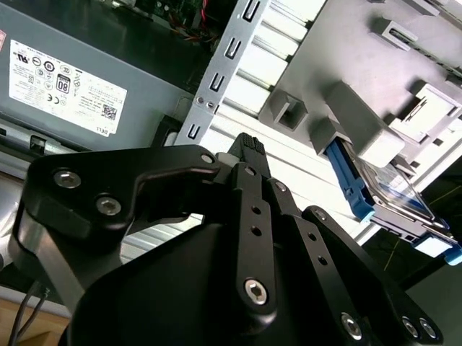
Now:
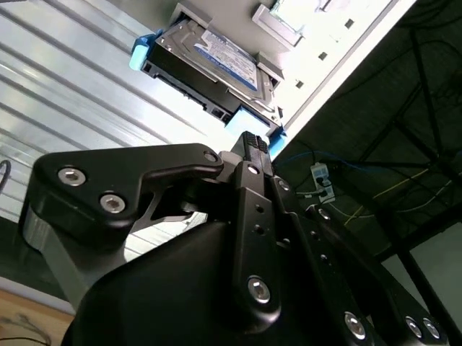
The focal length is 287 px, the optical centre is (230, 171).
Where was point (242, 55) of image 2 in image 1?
hidden
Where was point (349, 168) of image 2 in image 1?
hidden
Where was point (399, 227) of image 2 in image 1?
[458, 230]
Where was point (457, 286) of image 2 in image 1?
out of view
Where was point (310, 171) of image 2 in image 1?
hidden
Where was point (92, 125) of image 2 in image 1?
hidden
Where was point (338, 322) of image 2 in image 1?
on the gripper
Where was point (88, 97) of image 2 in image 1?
hidden
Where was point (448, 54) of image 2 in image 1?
out of view
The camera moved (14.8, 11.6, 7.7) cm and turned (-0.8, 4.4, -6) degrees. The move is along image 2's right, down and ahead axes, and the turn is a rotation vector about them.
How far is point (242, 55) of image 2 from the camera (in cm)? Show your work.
Same point in image 1: hidden, so can't triangulate
Depth ≈ 28.5 cm
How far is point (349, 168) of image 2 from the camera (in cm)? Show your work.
Same point in image 1: hidden, so can't triangulate
Depth ≈ 135.3 cm
